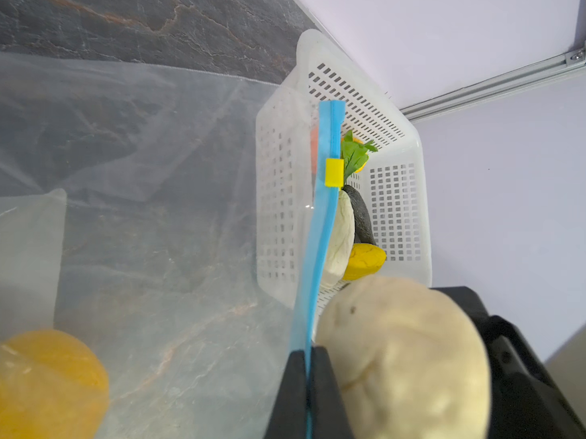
Which has the larger depth value, point [348, 360] or point [94, 35]? Answer: point [94, 35]
Which has the larger depth value, point [484, 82] or point [66, 115]? Answer: point [484, 82]
Which has the larger depth value, point [340, 220] or point [513, 197]? Answer: point [513, 197]
Range to point [241, 380], in meters? Just the number. Answer: 0.282
Work out how far point [484, 82] is from point [66, 115]. Report lengths in meters. Just the number. Answer: 0.799
